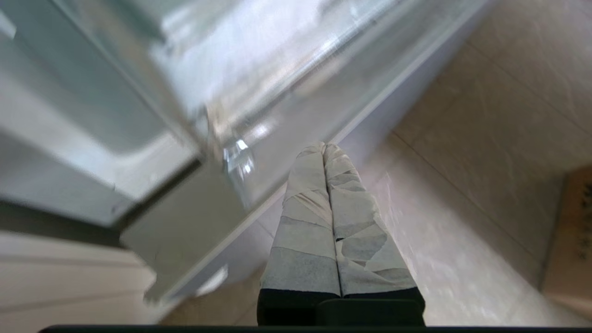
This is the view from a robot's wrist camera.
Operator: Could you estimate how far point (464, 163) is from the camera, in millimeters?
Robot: approx. 1156mm
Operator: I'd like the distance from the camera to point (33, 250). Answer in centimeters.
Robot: approx. 20cm
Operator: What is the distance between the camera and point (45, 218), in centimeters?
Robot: approx. 20cm
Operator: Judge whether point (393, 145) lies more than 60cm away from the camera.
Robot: yep
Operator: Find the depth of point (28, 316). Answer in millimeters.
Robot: approx. 263mm
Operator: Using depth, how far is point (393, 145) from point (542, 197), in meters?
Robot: approx. 0.58m
